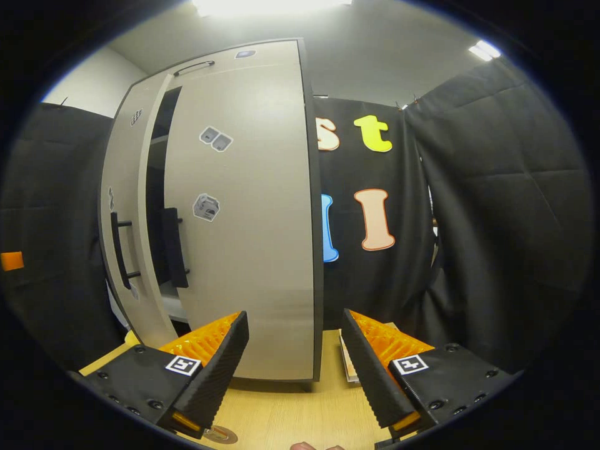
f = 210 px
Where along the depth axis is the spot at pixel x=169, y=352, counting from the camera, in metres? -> roughly 0.067 metres
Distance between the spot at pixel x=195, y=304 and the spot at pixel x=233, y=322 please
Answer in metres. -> roughly 0.262 metres
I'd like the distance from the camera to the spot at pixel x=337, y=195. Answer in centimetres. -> roughly 84.8 centimetres
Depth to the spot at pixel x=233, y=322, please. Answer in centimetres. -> roughly 11.8 centimetres
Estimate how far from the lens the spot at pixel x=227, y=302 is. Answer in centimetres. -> roughly 31.1 centimetres
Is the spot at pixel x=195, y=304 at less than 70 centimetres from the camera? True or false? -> true
